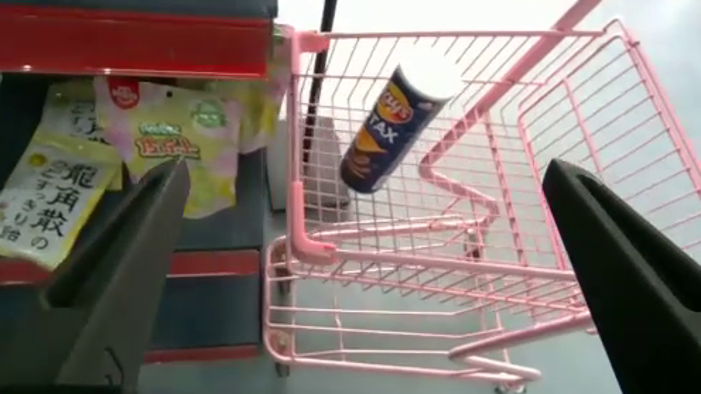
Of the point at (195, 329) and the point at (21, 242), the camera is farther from the point at (195, 329).
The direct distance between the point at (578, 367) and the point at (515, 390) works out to 23.4 centimetres.
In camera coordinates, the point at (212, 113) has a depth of 53.3 centimetres.
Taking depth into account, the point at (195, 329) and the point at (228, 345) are 7.6 centimetres apart.
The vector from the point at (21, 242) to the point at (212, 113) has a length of 30.4 centimetres.
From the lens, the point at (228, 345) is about 97.0 centimetres away.
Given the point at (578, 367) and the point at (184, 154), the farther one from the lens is the point at (578, 367).
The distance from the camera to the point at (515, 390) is 110.2 centimetres.
